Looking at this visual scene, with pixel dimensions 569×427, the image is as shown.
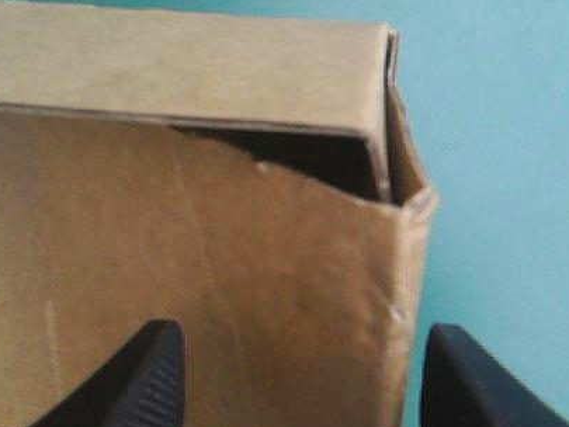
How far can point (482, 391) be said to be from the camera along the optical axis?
0.310 ft

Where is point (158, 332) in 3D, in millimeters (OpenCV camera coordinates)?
(-20, 19, 112)

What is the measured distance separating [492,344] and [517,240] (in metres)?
0.04

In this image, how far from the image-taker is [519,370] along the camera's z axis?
24.9 cm

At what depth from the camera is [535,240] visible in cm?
24.9

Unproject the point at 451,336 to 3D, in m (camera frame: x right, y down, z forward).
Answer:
(0.027, 0.020, 0.112)

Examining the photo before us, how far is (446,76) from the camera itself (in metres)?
0.25

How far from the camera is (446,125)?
9.93 inches

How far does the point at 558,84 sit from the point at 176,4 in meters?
0.14

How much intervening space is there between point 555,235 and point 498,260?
2.2cm

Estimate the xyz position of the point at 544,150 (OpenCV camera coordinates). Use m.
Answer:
(0.094, -0.023, 0.249)

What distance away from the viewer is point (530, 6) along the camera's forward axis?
9.82 inches

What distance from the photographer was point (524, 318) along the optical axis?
0.816ft

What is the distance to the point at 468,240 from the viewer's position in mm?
251

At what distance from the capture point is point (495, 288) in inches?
9.83
